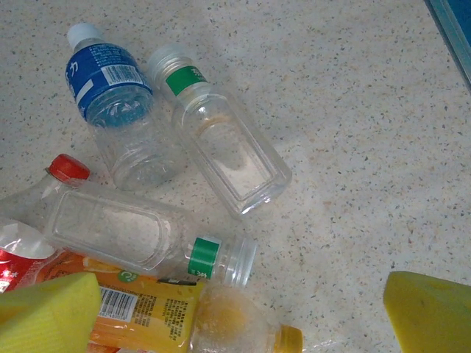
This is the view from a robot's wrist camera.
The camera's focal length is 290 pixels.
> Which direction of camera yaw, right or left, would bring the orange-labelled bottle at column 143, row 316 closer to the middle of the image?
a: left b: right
a: left
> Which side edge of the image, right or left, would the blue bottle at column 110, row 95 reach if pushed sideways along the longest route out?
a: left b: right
b: right
